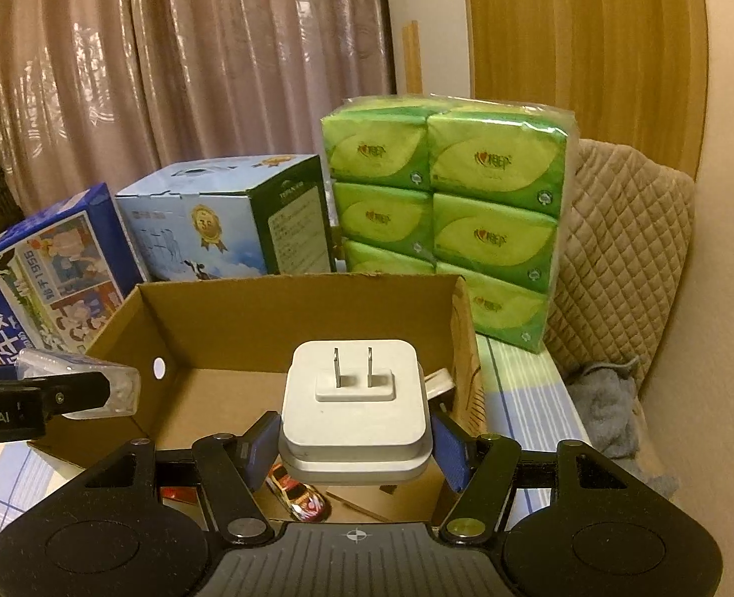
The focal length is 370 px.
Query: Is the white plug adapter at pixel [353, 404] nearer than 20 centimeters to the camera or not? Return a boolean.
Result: True
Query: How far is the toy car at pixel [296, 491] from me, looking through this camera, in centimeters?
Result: 26.8 centimeters
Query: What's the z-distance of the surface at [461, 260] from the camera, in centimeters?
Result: 38.4 centimeters
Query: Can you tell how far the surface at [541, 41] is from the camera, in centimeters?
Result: 38.8 centimeters
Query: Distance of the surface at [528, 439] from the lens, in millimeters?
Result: 308 millimeters
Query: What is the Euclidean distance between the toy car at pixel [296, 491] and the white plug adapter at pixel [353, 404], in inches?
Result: 7.6 inches
